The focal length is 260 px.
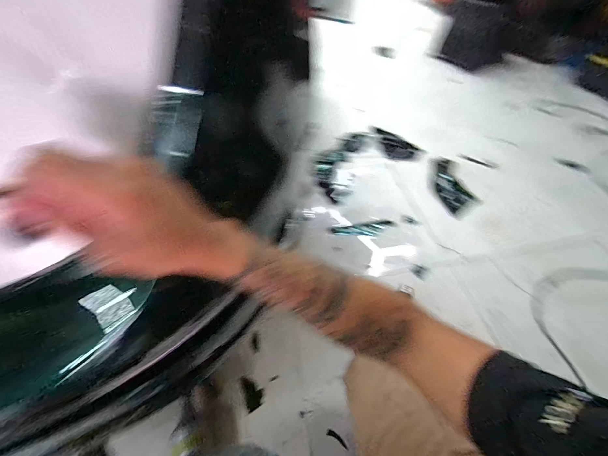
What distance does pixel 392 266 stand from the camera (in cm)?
96.3

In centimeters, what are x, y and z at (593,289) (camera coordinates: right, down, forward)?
(102.8, 21.7, 92.0)

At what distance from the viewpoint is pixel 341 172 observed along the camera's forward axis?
1.352 meters

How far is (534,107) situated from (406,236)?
6.265 feet

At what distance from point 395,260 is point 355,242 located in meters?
0.162

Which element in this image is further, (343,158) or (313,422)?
(343,158)

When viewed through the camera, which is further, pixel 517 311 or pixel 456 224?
pixel 456 224

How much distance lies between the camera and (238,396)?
716 millimetres

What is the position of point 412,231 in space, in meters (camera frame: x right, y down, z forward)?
(0.434, 0.015, 1.037)

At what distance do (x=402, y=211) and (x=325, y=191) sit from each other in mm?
359

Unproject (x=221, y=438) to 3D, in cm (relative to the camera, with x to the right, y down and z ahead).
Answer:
(-20.4, 52.1, 64.1)

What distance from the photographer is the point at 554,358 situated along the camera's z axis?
76.9 cm

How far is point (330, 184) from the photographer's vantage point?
1.227 meters

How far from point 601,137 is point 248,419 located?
8.473 ft

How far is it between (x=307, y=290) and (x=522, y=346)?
0.927 meters

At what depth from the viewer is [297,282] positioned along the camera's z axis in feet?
0.752

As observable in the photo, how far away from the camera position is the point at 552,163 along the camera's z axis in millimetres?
1374

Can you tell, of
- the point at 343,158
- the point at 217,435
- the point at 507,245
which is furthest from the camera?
the point at 343,158

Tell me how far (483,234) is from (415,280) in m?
0.393

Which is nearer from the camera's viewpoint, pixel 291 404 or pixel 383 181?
pixel 291 404

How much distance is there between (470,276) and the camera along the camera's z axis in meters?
0.914

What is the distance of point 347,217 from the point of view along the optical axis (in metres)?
1.201

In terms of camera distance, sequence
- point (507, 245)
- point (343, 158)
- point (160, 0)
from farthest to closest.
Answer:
1. point (343, 158)
2. point (507, 245)
3. point (160, 0)
